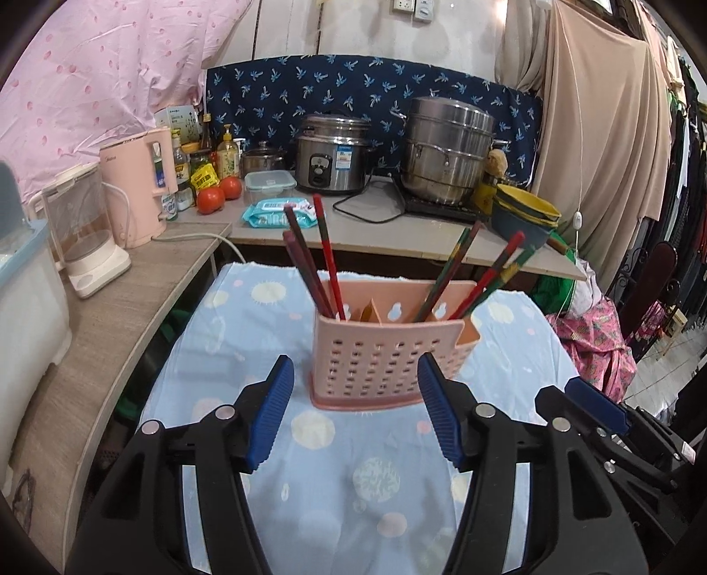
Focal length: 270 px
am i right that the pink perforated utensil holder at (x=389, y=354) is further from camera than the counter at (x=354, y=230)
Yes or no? No
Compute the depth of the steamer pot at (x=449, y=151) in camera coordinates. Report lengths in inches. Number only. 25.9
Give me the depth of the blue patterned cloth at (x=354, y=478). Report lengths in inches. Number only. 9.2
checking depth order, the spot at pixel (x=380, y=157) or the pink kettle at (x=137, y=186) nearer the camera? pink kettle at (x=137, y=186)
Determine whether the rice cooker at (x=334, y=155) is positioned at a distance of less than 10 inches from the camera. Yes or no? No
